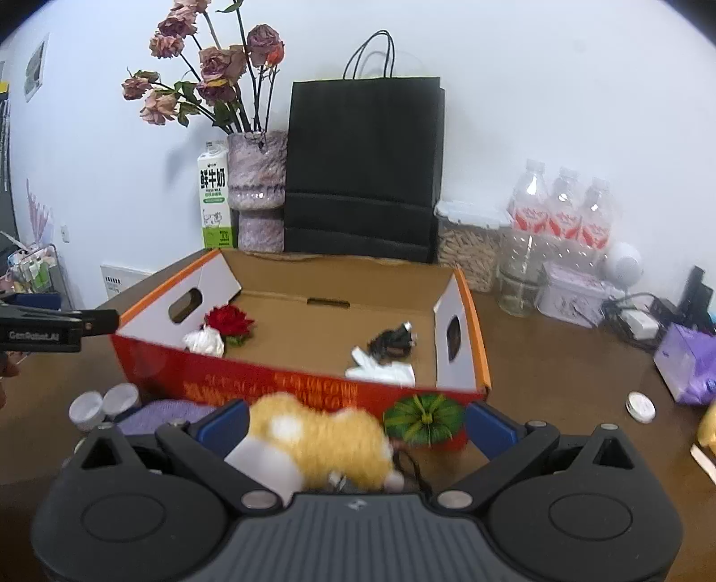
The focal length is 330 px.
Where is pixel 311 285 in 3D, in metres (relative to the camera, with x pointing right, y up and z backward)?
(-0.064, 0.051, -0.443)

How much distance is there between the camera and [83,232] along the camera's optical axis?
3.285 feet

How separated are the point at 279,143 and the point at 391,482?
549mm

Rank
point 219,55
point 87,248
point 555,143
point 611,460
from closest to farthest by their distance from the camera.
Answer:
point 611,460, point 219,55, point 555,143, point 87,248

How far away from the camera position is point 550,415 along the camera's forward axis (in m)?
0.277

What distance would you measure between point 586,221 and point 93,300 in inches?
70.02

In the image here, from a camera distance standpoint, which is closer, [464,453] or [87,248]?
[464,453]

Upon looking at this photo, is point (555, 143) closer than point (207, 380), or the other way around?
point (207, 380)

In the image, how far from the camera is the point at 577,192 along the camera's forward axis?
17.43 inches

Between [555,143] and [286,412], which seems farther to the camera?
[555,143]

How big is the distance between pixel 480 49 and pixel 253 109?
42.2 centimetres

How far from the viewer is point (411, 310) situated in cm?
43.3

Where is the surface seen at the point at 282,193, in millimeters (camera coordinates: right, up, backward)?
(-139, 235, -558)

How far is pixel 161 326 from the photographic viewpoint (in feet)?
1.025

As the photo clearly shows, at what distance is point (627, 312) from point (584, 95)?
381 mm

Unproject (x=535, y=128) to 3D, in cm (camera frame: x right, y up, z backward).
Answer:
(29.9, 33.0, -43.4)

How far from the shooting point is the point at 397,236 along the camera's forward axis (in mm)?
503

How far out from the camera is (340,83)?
42.3 cm

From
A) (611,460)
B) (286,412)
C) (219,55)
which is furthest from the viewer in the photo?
(219,55)

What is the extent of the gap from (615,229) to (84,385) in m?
0.828

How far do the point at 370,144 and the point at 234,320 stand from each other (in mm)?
325

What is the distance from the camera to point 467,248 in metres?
0.477

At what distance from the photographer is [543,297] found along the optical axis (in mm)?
442
